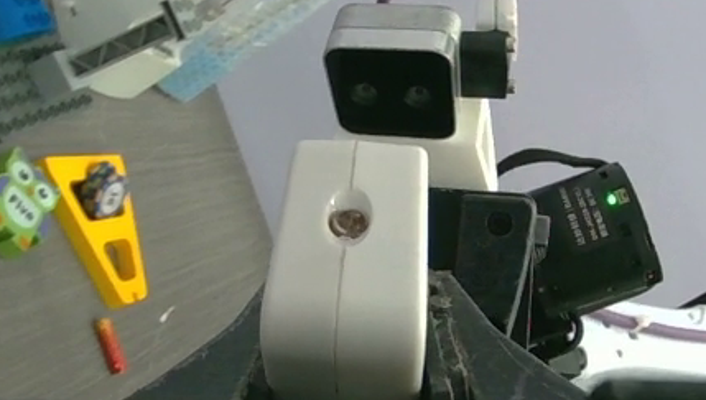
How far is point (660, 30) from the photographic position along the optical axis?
32.10 inches

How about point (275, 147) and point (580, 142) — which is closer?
point (580, 142)

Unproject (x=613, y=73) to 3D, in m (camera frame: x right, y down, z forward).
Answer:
(0.310, -0.151, 0.832)

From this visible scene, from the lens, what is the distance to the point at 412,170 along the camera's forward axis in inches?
3.97

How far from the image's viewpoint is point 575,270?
297mm

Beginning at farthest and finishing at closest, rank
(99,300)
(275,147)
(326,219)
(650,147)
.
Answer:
(275,147), (650,147), (99,300), (326,219)

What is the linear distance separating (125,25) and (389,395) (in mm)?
583

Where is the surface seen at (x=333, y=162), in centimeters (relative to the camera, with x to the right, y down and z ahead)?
(-0.3, -0.5, 10.2)

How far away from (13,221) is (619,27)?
0.68 m

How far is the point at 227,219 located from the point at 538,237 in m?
0.60

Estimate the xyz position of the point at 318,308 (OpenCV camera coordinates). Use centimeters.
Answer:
(-0.4, 1.3, 8.9)

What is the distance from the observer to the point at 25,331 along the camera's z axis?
481mm

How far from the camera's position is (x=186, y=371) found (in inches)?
3.55

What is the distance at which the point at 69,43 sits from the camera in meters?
0.62

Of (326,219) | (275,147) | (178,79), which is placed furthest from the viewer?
(275,147)

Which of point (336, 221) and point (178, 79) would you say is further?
point (178, 79)

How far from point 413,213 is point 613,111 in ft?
2.65

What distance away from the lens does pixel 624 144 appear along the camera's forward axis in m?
0.84

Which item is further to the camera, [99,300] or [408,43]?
[99,300]

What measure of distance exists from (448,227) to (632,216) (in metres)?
0.11

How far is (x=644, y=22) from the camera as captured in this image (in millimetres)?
819

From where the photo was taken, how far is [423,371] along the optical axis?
94 mm
